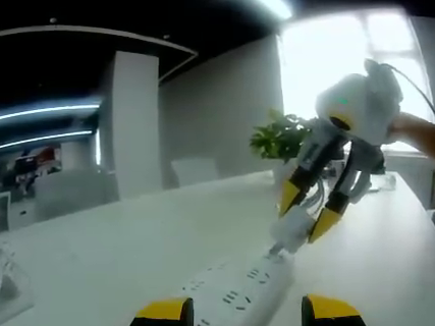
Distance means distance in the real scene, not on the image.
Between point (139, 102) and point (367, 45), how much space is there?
287.1cm

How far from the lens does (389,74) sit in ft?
0.46

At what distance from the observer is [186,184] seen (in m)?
1.48

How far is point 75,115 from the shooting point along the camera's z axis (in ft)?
11.52

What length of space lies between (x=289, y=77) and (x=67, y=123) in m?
3.95

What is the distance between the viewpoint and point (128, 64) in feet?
8.69

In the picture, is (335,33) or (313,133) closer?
(313,133)

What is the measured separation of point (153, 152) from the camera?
2.96 m

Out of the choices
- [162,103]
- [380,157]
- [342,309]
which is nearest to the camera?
[342,309]

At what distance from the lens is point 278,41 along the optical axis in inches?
88.65

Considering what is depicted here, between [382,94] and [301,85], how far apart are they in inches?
91.07

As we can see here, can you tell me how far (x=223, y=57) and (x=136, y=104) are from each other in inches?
52.31

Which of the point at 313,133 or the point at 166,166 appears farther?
the point at 166,166

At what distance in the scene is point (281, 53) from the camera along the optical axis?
2246 millimetres

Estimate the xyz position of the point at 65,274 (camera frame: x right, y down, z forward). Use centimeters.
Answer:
(-24.7, 15.8, 24.2)

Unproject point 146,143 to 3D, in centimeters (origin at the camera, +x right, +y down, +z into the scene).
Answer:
(-98.9, -29.6, 287.9)

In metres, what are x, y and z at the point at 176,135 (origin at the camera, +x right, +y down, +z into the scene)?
(-0.637, -0.446, 3.320)

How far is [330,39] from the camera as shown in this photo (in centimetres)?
184.9

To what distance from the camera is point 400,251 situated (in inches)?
8.62

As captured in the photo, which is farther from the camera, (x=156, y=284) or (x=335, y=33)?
(x=335, y=33)

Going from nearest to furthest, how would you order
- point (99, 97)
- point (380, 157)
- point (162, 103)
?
1. point (380, 157)
2. point (99, 97)
3. point (162, 103)

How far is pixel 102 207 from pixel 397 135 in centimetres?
88.8

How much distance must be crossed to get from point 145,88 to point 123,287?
3.07 meters
